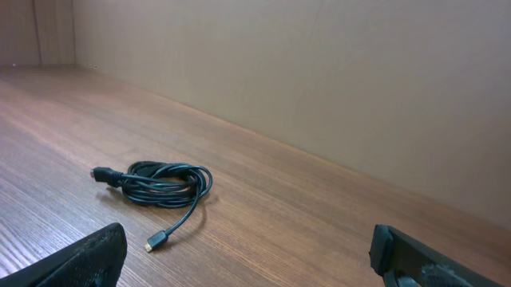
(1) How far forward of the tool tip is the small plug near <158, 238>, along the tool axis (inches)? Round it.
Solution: Close to 6 in.
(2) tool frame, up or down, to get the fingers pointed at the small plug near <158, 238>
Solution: It's down.
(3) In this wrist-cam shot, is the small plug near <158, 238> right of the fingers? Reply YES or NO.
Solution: NO.
